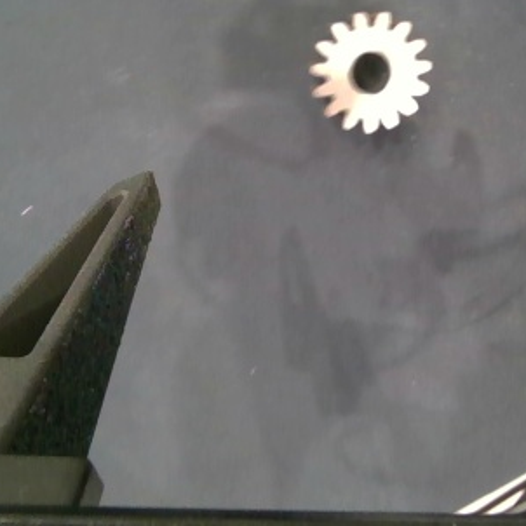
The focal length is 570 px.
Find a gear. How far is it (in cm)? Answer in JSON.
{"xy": [371, 70], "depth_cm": 20.8}
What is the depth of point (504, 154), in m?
0.241
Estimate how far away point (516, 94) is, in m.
0.233
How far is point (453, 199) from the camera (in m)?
0.246
